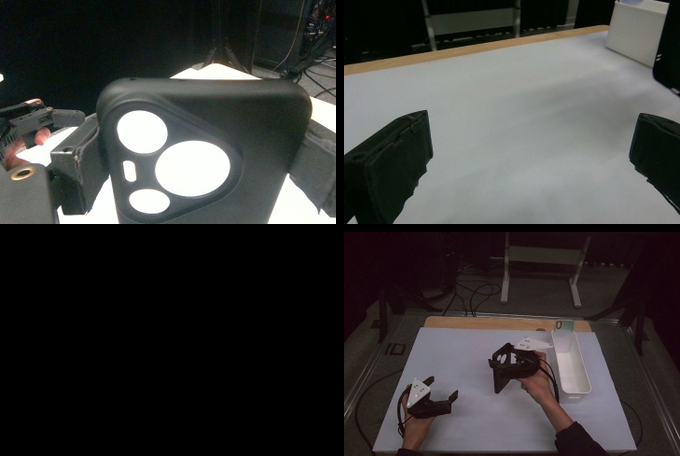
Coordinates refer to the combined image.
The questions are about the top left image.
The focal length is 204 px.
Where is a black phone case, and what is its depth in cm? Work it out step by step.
Pixel: (202, 154)
Opposite edges: (104, 150), (295, 153)
Span in pixels = √((295 - 104)² + (153 - 150)²) = 191 px
Physical span ≈ 7.3 cm
Depth = focal length · physical span / span in pixels = 204 · 7.3 / 191 = 7.8 cm
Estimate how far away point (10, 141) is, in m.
0.229
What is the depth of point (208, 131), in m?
0.072
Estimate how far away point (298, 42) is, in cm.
130.6
